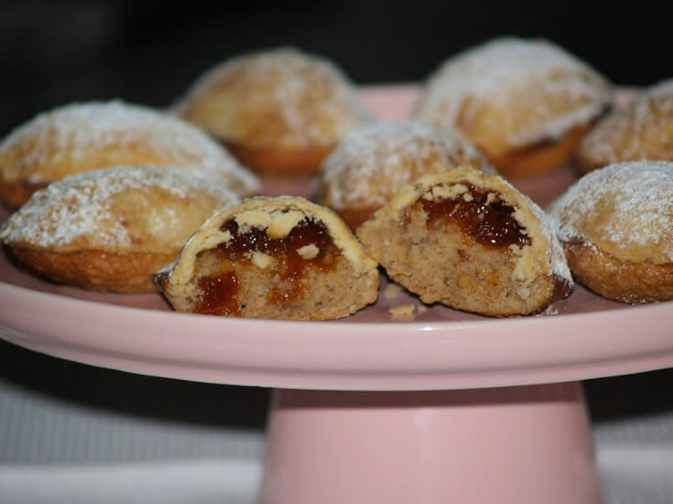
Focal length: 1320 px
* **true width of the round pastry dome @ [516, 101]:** 68 mm.
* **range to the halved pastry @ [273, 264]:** 355 mm.
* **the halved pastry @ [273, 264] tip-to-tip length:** 59 mm.
